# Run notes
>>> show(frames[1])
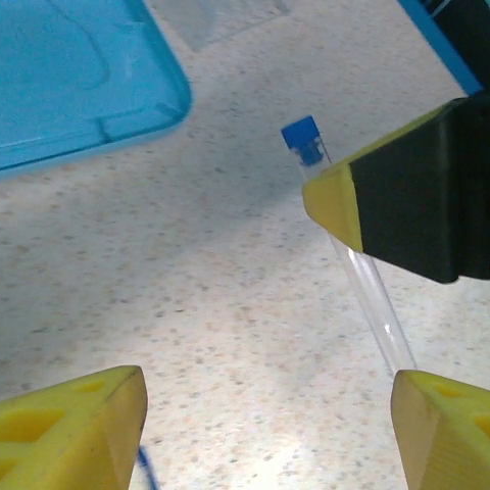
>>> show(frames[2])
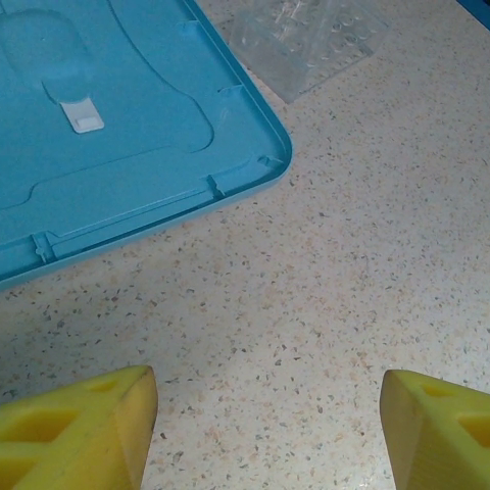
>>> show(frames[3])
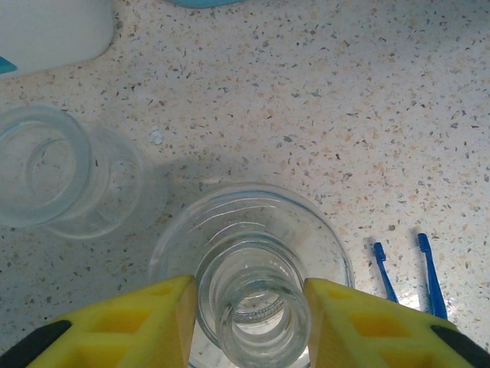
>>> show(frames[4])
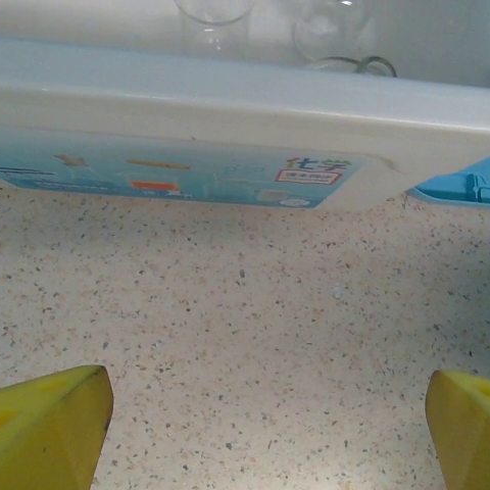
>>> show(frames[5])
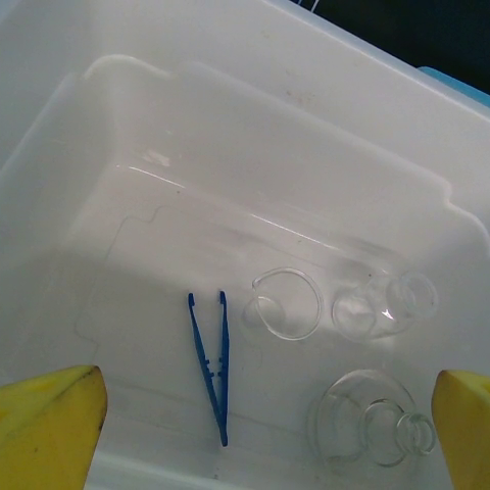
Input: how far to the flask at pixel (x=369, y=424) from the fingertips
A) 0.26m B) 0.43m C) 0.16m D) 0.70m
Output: A
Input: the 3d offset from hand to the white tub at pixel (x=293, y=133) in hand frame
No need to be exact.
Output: 0.02m right, 0.02m up and 0.20m forward
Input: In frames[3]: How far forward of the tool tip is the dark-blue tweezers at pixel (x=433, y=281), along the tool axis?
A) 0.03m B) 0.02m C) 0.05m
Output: C
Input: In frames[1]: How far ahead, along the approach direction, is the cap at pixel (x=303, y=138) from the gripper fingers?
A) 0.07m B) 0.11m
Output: B
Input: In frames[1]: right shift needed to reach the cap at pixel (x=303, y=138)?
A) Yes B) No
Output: A
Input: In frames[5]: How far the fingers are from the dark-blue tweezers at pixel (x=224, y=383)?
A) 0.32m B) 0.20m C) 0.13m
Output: B
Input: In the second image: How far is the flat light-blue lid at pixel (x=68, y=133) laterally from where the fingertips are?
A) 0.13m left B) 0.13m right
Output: A
